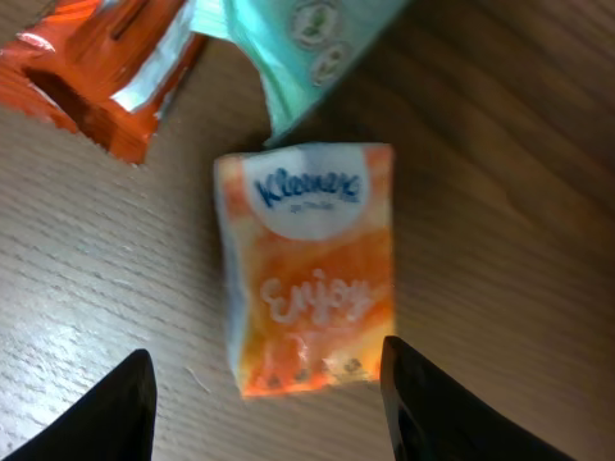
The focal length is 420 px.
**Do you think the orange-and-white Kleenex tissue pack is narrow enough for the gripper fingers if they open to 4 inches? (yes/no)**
yes

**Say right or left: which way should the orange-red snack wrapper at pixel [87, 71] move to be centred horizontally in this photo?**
right

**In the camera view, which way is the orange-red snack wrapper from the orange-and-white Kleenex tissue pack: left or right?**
left

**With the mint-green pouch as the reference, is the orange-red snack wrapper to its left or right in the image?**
left

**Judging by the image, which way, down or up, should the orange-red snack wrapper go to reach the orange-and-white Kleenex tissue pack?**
down

